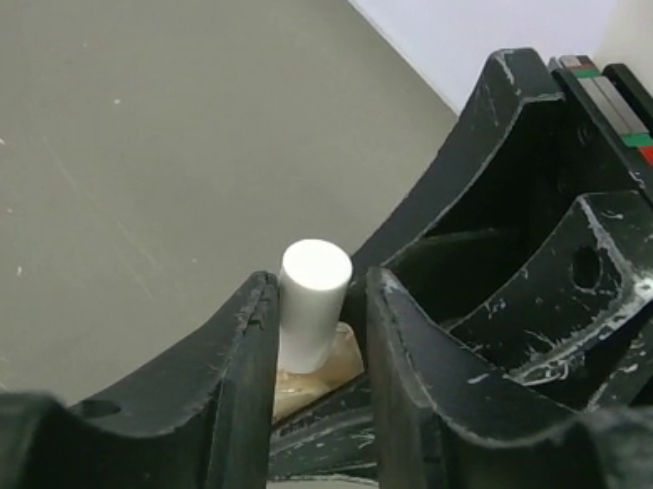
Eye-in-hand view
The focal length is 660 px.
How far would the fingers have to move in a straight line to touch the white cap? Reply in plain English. 0.008 m, roughly.
